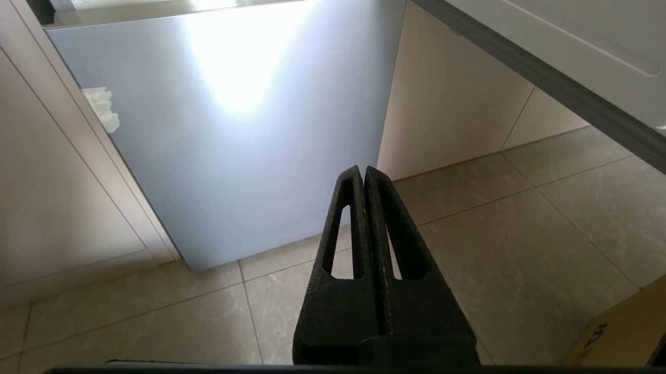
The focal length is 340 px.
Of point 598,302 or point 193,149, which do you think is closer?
point 193,149

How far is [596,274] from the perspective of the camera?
3.773 feet

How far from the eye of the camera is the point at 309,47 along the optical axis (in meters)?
0.67

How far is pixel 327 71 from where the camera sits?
0.72 metres

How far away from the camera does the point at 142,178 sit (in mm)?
727

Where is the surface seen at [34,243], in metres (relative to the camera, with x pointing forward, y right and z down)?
(0.820, -0.742, 0.134)

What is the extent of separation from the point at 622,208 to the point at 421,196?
0.83m

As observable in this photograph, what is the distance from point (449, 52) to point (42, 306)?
54.25 inches

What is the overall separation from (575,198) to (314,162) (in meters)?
1.15

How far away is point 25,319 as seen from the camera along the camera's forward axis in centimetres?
94.1

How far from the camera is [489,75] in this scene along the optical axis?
107.0 centimetres

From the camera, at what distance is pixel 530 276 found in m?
1.13

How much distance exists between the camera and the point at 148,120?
2.105ft

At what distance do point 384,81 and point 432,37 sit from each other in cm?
19.6

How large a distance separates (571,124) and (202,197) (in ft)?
5.41

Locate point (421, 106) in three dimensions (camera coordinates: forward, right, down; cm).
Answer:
(104.6, 27.2, -25.7)

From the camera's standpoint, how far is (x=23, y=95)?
0.60 m

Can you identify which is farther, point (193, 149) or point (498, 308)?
point (498, 308)

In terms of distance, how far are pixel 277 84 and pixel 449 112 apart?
665mm

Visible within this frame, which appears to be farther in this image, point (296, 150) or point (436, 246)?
point (436, 246)

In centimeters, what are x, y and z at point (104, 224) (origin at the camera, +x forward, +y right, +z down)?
(87.0, -60.1, 9.2)
